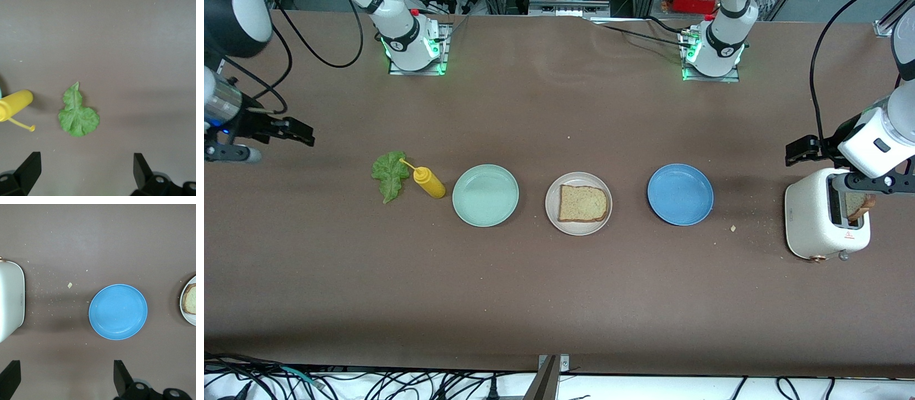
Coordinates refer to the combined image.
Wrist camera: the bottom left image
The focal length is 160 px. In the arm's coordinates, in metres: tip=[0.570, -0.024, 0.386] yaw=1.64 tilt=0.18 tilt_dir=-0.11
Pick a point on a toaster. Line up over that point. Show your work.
Toaster: pixel (3, 298)
Going straight down, the gripper lands at: (78, 291)
Offset right in the image ≈ -0.184 m
Offset up in the image ≈ 0.015 m, ignoring height (the point only appears below the landing spot because of the viewpoint)
Image right, in the arm's axes = (cos(yaw), sin(yaw)) = (cos(1.64), sin(1.64)) = (-0.069, 0.998)
Image up, in the arm's axes = (-sin(yaw), cos(yaw)) = (-0.998, -0.069)
Move = offset right × image right + offset up × image up = -0.184 × (-0.069, 0.998) + 0.015 × (-0.998, -0.069) = (-0.002, -0.185) m
New position = tip + move = (0.570, -0.024) + (-0.002, -0.185) = (0.568, -0.209) m
Length of the move = √((-0.002)² + (-0.185)²) = 0.185 m
Lined up already (within 0.02 m)? 0.185 ≥ 0.02, so no
